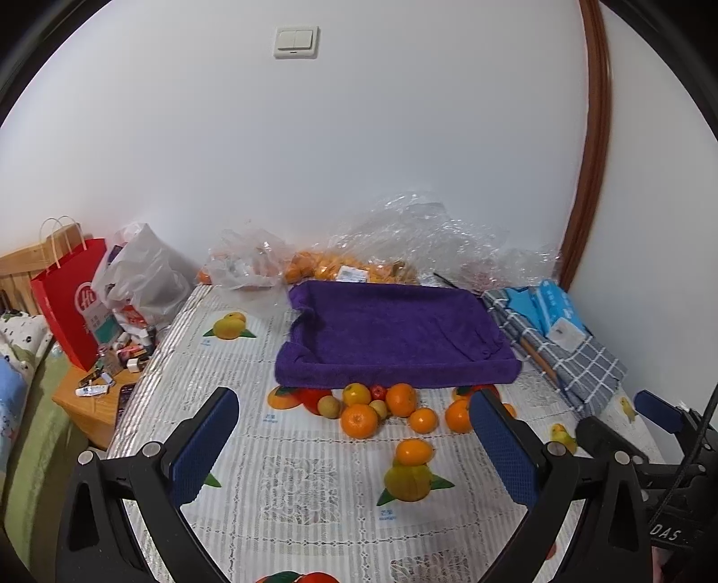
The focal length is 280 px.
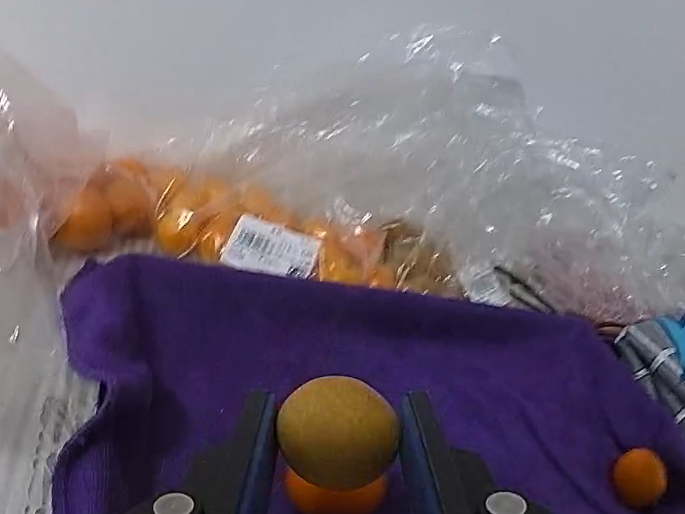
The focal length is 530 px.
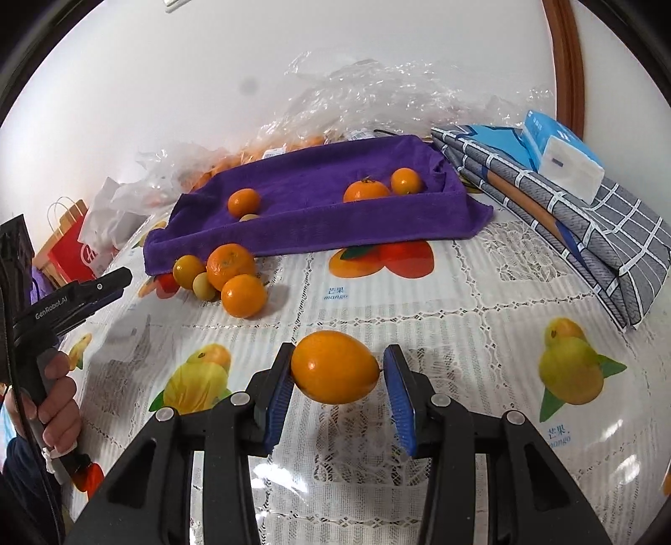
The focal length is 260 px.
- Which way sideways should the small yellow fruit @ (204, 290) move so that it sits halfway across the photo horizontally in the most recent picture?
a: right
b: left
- a
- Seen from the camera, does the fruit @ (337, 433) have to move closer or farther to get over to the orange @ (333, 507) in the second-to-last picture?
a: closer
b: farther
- b
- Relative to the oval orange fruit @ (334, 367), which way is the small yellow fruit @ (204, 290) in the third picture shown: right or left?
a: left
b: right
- a
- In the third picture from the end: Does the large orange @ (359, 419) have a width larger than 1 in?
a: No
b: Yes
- b
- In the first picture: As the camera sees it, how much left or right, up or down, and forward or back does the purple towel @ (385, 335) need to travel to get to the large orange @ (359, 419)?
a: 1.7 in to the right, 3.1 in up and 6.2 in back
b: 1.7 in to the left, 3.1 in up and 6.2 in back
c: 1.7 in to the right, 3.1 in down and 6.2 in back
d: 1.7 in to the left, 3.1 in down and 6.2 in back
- d
